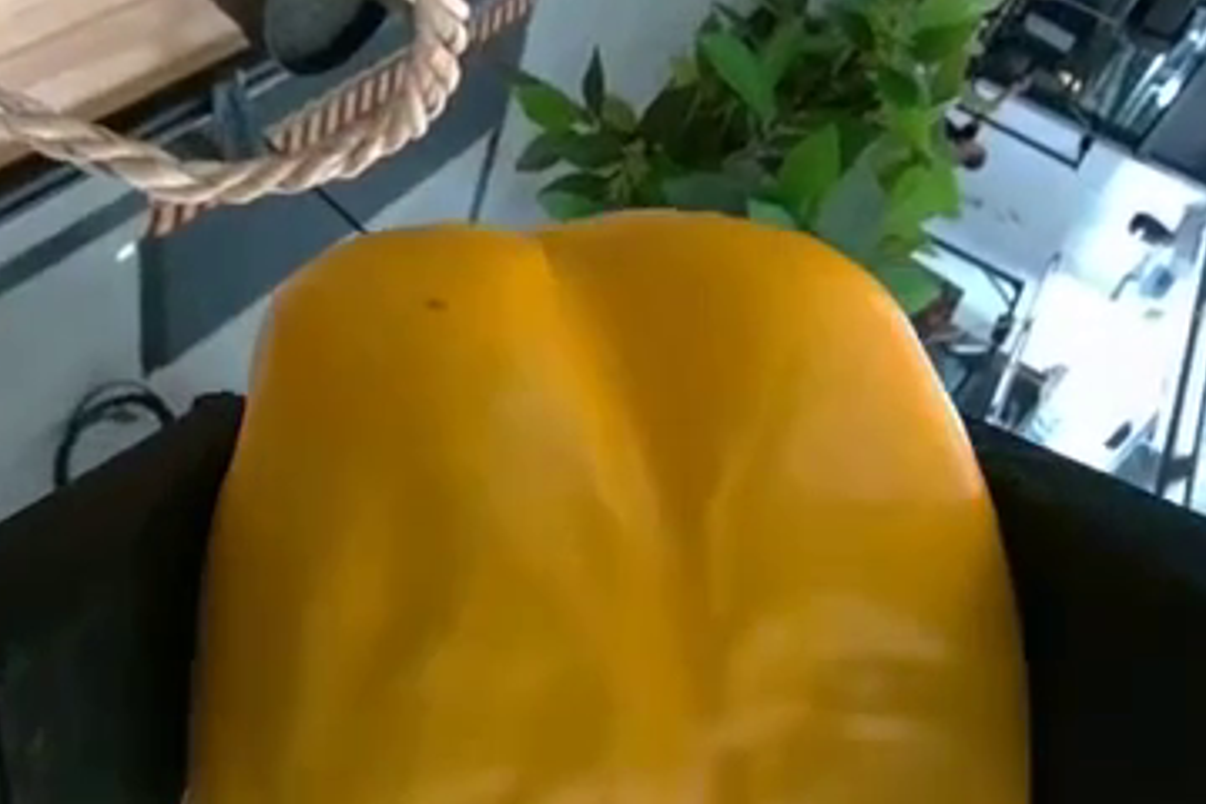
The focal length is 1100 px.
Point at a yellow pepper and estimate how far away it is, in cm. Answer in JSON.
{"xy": [611, 614], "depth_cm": 7.5}
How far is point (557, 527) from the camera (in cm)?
7.7
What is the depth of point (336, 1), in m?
0.59
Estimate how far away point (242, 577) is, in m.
0.08
